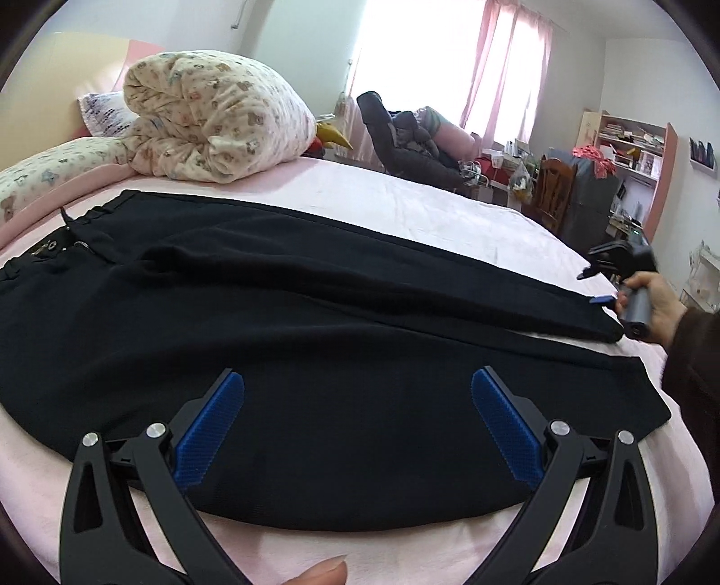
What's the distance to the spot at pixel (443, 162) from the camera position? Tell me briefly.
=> 148.8 cm or so.
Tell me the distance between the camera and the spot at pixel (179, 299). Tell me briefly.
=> Roughly 19.9 cm.
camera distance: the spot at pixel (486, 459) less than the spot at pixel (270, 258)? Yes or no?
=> yes
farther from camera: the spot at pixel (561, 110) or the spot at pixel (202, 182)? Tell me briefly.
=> It's the spot at pixel (561, 110).
